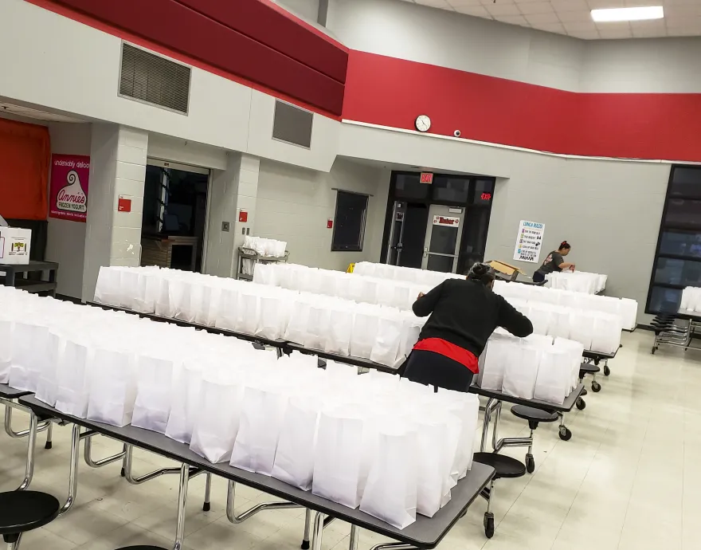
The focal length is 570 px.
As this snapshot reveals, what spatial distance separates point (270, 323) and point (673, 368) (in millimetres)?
6030

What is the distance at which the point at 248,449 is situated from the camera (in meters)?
1.95

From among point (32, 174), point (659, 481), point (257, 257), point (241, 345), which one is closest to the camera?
point (241, 345)

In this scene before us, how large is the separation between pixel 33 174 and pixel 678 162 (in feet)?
33.3

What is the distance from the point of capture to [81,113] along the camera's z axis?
228 inches

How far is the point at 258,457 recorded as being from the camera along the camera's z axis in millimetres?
1937

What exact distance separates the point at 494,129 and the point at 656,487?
25.9 ft

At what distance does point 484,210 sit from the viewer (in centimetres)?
1123

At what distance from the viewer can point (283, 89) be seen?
8523 mm

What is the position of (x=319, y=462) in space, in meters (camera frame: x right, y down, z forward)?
(-0.10, 0.60, 1.82)

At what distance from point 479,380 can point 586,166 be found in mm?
8521

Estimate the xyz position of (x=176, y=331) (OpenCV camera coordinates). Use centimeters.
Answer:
(-87, 28, 283)

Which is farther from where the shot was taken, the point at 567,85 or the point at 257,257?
the point at 567,85

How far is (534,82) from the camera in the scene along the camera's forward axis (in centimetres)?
1056

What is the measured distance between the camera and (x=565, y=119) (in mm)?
10812

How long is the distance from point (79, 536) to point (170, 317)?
199 cm

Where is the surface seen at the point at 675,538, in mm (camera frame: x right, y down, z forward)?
(1767, 1433, 3084)

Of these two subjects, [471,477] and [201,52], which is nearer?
[471,477]

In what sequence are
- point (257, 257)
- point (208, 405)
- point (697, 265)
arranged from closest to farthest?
point (208, 405), point (257, 257), point (697, 265)

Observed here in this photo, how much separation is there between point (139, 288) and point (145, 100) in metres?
2.98

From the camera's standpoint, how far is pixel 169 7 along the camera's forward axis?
6.53m

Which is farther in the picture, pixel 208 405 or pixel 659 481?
pixel 659 481

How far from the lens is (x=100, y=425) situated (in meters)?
2.17
